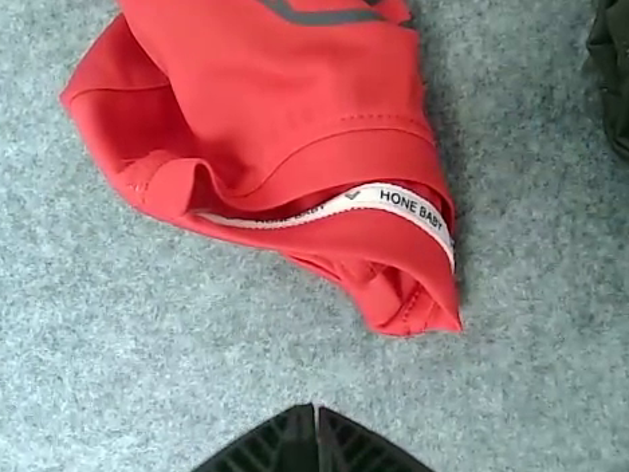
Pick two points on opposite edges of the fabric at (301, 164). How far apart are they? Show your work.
Real span ~ 11.4 cm
Opposite edges: (98, 164), (437, 164)
Span in pixels = 437 - 98 = 339 px
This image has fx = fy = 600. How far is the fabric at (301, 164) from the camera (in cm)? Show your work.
Depth = focal length * real span / span in pixels = 600 * 11.4 / 339 = 20.2 cm
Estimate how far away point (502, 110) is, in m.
0.230
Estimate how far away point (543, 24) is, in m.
0.223
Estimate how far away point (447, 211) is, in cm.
22.0
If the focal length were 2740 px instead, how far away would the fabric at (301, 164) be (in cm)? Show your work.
Depth = focal length * real span / span in pixels = 2740 * 11.4 / 339 = 92.1 cm
